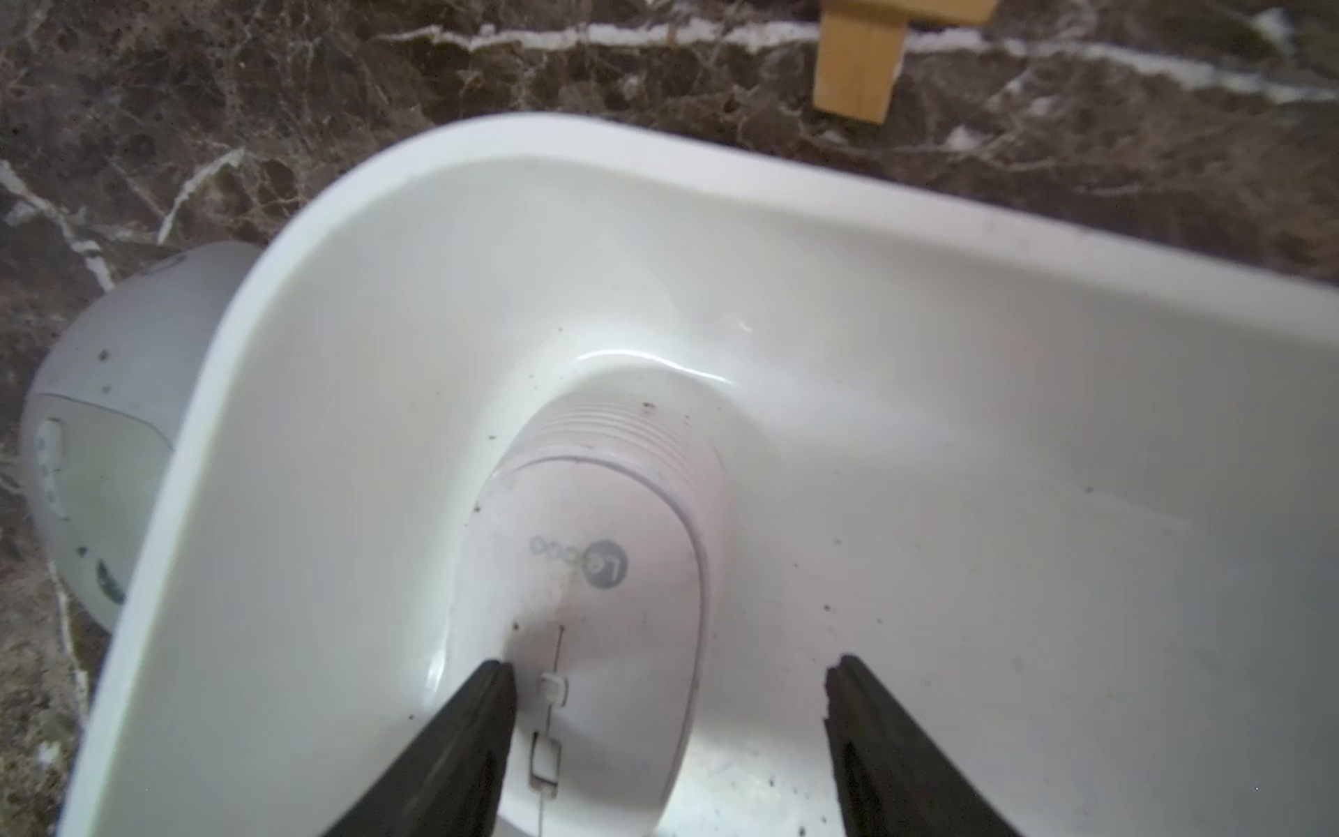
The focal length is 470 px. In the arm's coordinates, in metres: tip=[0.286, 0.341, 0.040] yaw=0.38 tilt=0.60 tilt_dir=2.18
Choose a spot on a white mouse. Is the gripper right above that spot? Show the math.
White mouse: at (595, 579)
Going straight down, the gripper lands at: (666, 687)
Error right in the image ≈ -0.013 m
Error up in the image ≈ 0.020 m
Image right, in the arm's axes = (cos(yaw), sin(yaw)) = (cos(0.38), sin(0.38)) = (0.929, 0.371)
Image up, in the arm's axes = (-sin(yaw), cos(yaw)) = (-0.371, 0.929)
Move = error right × image right + error up × image up = -0.013 × (0.929, 0.371) + 0.020 × (-0.371, 0.929) = (-0.019, 0.014) m
New position = tip + move = (0.286, 0.341) + (-0.019, 0.014) = (0.267, 0.355) m
Distance to move = √((-0.019)² + 0.014²) = 0.024 m
Lined up (within 0.02 m)? 0.024 ≥ 0.02, so no
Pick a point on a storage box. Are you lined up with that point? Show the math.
Storage box: at (347, 303)
Going straight down, the gripper lands at: (666, 687)
Error right in the image ≈ -0.050 m
Error up in the image ≈ 0.066 m
Image right, in the arm's axes = (cos(yaw), sin(yaw)) = (cos(0.38), sin(0.38)) = (0.929, 0.371)
Image up, in the arm's axes = (-sin(yaw), cos(yaw)) = (-0.371, 0.929)
Move = error right × image right + error up × image up = -0.050 × (0.929, 0.371) + 0.066 × (-0.371, 0.929) = (-0.071, 0.043) m
New position = tip + move = (0.286, 0.341) + (-0.071, 0.043) = (0.215, 0.384) m
Distance to move = √((-0.071)² + 0.043²) = 0.083 m
Lined up (within 0.02 m)? 0.083 ≥ 0.02, so no
